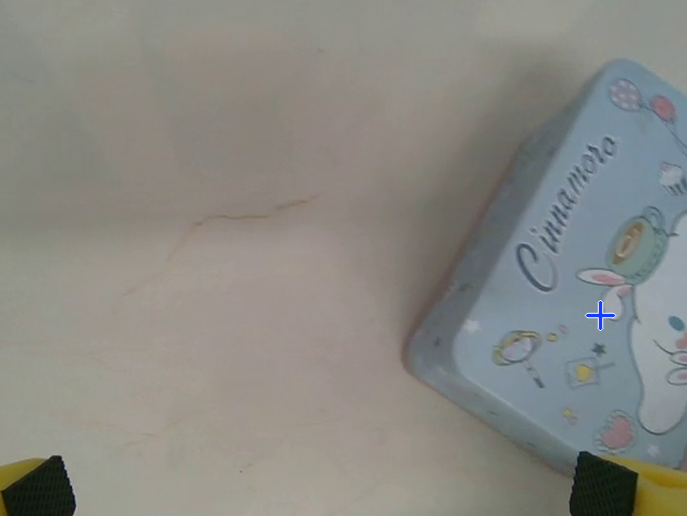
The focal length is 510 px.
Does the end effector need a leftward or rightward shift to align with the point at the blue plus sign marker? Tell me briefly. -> Right for the point at the blue plus sign marker.
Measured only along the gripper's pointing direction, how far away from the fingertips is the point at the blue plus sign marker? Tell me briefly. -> Estimated 4.7 inches.
